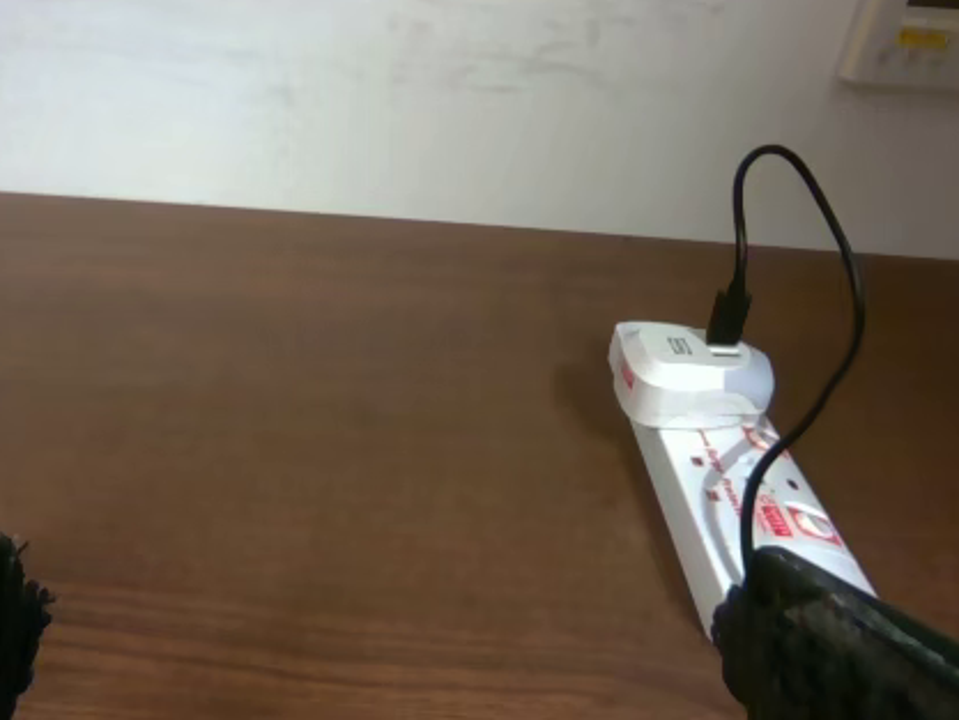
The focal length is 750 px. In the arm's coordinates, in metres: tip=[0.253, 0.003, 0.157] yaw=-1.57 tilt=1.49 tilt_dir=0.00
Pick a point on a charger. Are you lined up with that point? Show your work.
Charger: pixel (693, 371)
Spot straight below the gripper: below the picture
Offset right in the picture ≈ 0.148 m
Offset up in the picture ≈ 0.226 m
Picture right, in the arm's axes = (cos(yaw), sin(yaw)) = (cos(-1.57), sin(-1.57)) = (0.001, -1.000)
Picture up, in the arm's axes = (-sin(yaw), cos(yaw)) = (1.000, 0.001)
Move = offset right · picture right + offset up · picture up = 0.148 · (0.001, -1.000) + 0.226 · (1.000, 0.001) = (0.226, -0.148) m
Goal = tip + move = (0.253, 0.003) + (0.226, -0.148) = (0.479, -0.145) m
Length of the move = √(0.226² + (-0.148)²) = 0.270 m
Lined up (within 0.02 m)? 0.270 ≥ 0.02, so no
